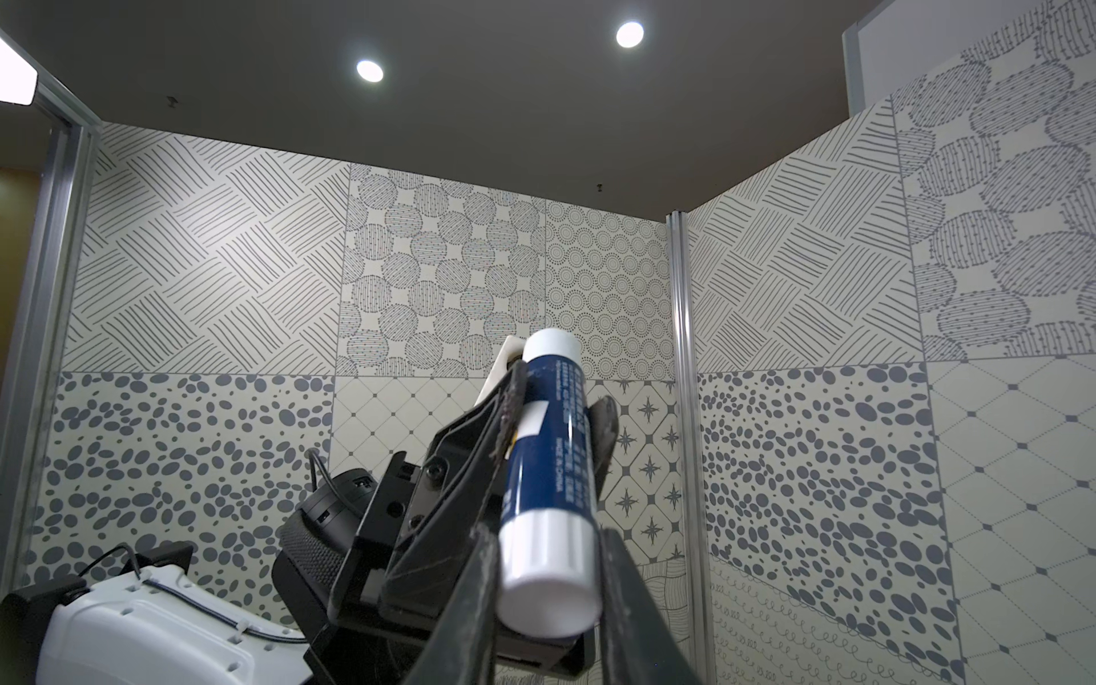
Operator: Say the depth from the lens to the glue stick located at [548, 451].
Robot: Roughly 3.9 in
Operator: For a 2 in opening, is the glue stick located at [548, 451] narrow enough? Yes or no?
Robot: Yes
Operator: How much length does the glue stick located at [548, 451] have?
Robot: Roughly 3.5 in
